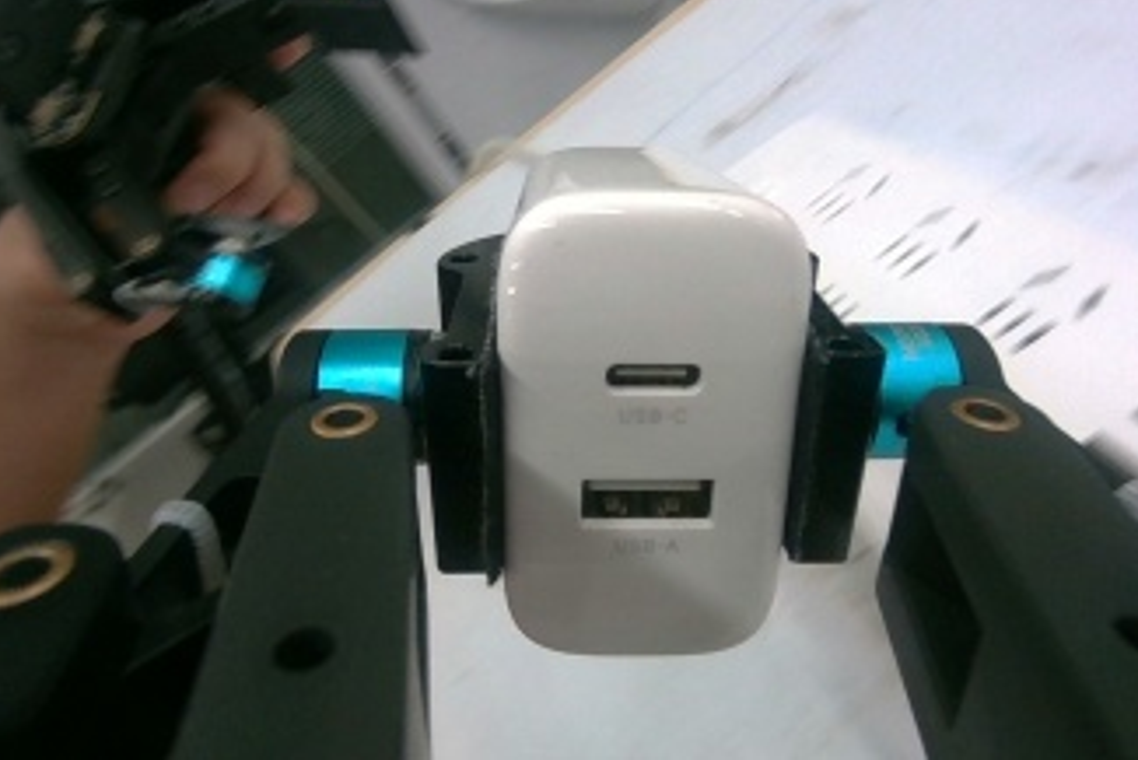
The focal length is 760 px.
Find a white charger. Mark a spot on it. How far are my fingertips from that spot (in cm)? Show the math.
Where the fingertips would meet: pixel (619, 383), depth: about 11.2 cm
White charger: pixel (656, 264), depth: about 7.6 cm
Ahead = object depth - fingertip depth = 7.6 - 11.2 = -3.6 cm
Right of the fingertips: about 0.1 cm
Down from the fingertips: about -1.4 cm
Total distance = sqrt(ahead^2 + right^2 + down^2) = sqrt((-3.6)^2 + 0.1^2 + (-1.4)^2) = 3.9 cm
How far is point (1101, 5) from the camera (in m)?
0.292
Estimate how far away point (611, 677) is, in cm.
20.5
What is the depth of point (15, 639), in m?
0.050
